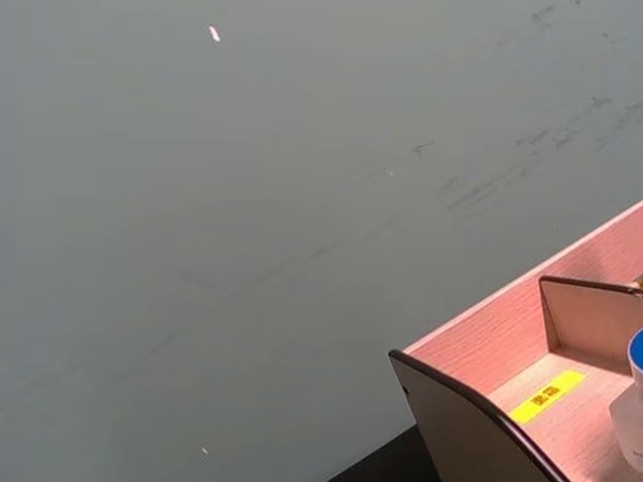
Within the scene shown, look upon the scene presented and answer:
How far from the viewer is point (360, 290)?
41.9 centimetres

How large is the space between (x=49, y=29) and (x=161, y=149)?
0.098 metres

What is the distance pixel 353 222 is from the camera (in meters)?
0.405

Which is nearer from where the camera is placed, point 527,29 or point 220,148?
point 220,148

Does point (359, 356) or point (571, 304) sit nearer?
point (571, 304)

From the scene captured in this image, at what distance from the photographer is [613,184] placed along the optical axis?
0.468 m

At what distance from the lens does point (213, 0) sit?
348 millimetres

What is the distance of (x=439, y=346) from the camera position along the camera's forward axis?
1.126 ft

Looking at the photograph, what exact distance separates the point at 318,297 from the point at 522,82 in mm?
252

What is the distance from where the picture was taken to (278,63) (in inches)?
14.45

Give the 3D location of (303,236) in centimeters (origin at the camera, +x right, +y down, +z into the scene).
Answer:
(-1.4, -0.3, 39.7)

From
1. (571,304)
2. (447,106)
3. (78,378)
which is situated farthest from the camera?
(447,106)

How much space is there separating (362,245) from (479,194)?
11.5cm

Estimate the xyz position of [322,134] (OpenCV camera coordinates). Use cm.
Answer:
(0.1, -8.1, 38.6)

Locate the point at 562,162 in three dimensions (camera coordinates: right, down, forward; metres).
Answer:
(0.219, -0.071, 0.447)

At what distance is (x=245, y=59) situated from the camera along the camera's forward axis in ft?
1.183

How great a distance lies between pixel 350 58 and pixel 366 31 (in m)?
0.023

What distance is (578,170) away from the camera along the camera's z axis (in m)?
0.454

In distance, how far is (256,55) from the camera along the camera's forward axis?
0.362 m

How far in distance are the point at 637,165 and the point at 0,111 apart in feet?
1.740

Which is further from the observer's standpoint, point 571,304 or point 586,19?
point 586,19

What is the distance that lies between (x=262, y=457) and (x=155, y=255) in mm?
194

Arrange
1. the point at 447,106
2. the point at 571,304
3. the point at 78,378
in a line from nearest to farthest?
the point at 571,304, the point at 78,378, the point at 447,106
